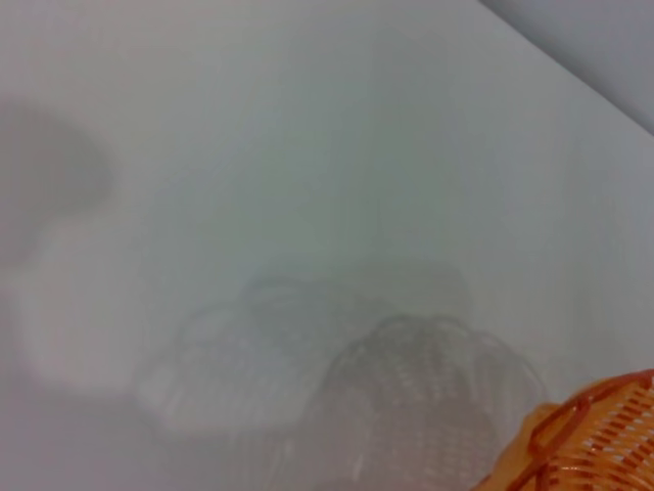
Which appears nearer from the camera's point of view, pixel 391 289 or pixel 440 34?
pixel 391 289

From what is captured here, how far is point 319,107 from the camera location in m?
0.276

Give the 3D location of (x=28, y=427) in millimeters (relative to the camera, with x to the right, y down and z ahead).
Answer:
(-83, 51, 178)

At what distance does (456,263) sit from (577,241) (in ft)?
0.382

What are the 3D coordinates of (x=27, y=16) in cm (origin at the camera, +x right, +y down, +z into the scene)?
(-9.6, -7.6, 20.5)

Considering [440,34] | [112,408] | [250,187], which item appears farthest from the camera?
[440,34]

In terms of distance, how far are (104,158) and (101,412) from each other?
0.272 ft

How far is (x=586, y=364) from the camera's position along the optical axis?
359 millimetres

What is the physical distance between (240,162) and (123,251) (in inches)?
2.41

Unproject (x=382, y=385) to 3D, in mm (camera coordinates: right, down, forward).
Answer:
(26, 58, 262)

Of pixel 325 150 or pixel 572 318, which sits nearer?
pixel 325 150

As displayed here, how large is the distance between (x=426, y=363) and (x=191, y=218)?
12.7cm

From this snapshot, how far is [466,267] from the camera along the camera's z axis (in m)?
0.314

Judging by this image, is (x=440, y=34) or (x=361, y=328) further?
(x=440, y=34)

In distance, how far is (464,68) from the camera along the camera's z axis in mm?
353

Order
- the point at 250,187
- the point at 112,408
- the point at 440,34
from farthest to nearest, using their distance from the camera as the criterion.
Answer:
the point at 440,34 → the point at 250,187 → the point at 112,408

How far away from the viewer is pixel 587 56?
1.438 feet

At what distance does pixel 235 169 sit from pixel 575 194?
0.812ft

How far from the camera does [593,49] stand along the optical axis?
43.0 centimetres

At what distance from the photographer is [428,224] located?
305mm

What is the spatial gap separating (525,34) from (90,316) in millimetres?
344

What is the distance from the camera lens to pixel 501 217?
1.124 feet

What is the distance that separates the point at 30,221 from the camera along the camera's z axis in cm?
19.1
